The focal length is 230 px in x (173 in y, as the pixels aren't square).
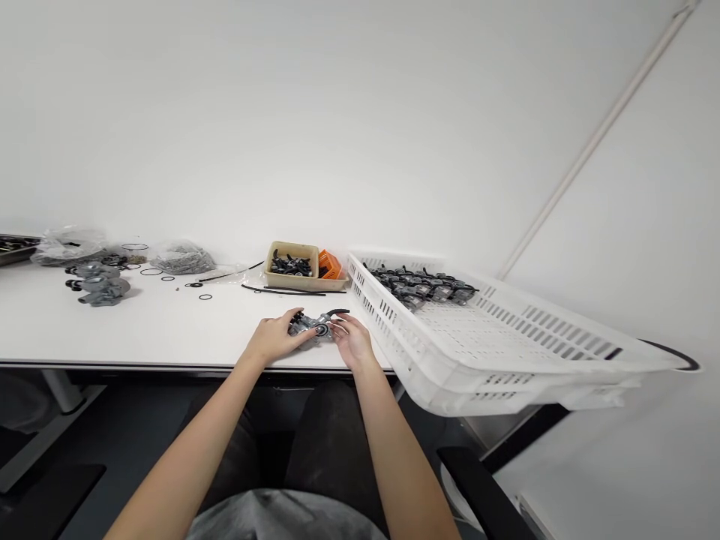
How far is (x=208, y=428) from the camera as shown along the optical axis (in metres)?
0.251

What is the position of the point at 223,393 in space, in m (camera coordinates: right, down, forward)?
(-0.179, 0.216, 0.283)

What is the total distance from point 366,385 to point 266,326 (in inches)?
7.90

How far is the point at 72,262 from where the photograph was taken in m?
0.495

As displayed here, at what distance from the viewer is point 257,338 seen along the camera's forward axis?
0.371m

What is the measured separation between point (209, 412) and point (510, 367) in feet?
1.256

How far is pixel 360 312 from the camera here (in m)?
0.615

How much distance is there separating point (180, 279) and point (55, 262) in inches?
11.77

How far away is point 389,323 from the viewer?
0.488 m

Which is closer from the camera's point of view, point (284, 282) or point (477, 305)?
point (284, 282)

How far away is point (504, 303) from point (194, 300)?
0.822 meters

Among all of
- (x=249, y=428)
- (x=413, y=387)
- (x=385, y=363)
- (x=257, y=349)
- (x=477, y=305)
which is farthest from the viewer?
(x=477, y=305)

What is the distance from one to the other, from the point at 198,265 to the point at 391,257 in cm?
64.2

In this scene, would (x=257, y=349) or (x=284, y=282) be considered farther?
(x=284, y=282)

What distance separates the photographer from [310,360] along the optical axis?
0.400 m

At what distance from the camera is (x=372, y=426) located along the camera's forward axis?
1.072 feet

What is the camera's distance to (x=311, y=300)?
0.625 metres

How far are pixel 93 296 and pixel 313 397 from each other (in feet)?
2.018

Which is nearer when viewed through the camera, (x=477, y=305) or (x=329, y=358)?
(x=329, y=358)

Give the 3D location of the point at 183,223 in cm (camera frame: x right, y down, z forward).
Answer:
(-68.3, -23.8, 80.4)

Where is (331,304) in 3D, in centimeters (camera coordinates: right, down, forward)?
(-8.1, 12.7, 63.9)

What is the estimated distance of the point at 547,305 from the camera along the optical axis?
64.5cm

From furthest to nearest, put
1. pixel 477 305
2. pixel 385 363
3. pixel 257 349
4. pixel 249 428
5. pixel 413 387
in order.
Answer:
pixel 477 305 > pixel 249 428 > pixel 385 363 > pixel 413 387 > pixel 257 349
